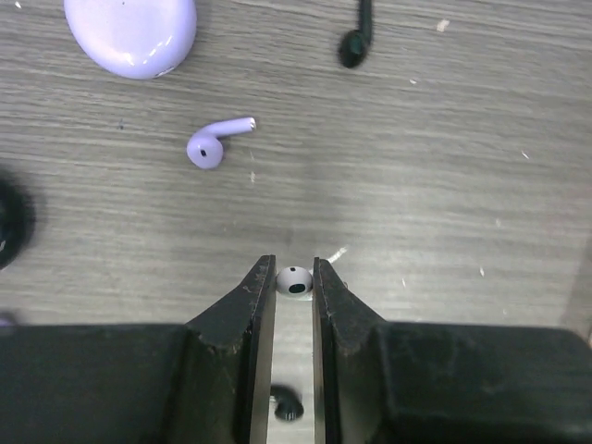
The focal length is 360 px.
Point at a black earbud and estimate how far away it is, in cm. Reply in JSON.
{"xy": [289, 406], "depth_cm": 18.8}
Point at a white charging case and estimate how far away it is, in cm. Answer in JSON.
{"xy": [139, 39], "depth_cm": 13.8}
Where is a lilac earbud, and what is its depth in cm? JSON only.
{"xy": [204, 147], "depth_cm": 15.6}
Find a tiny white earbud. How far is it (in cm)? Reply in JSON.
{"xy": [294, 279], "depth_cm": 14.1}
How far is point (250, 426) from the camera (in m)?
0.075
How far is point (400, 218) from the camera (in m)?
0.181
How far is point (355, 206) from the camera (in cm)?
17.8
